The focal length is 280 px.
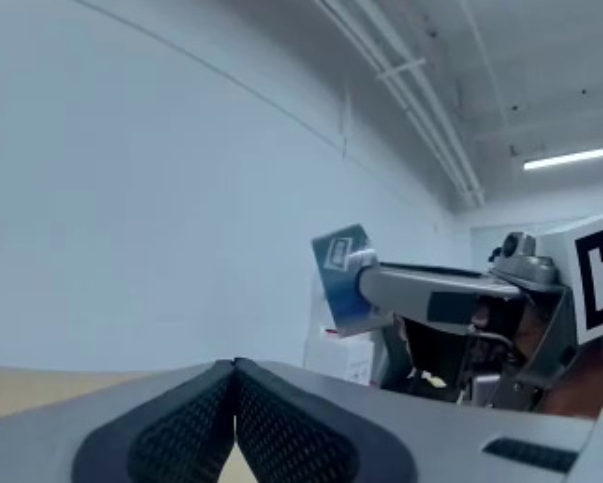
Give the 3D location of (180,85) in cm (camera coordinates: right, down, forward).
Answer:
(-50.4, -69.9, 105.7)

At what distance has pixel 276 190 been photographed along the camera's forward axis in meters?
1.489

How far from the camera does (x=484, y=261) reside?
4651 millimetres

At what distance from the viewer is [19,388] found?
43.9cm

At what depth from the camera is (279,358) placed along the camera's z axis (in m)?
1.452

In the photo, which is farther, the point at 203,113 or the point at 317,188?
the point at 317,188

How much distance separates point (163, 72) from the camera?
38.98 inches

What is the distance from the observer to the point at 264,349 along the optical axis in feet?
4.500

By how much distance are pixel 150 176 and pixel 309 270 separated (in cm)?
104.6

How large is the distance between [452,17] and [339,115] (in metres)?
1.836

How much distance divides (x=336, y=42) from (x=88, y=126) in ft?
7.646

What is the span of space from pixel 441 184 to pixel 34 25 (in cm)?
487.2

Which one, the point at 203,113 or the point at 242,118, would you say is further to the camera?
the point at 242,118

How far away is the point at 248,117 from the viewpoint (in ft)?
4.476

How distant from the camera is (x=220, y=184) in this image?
1.199 m

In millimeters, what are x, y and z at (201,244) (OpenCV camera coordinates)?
(-407, 15, 1111)

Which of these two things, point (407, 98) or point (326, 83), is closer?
point (326, 83)
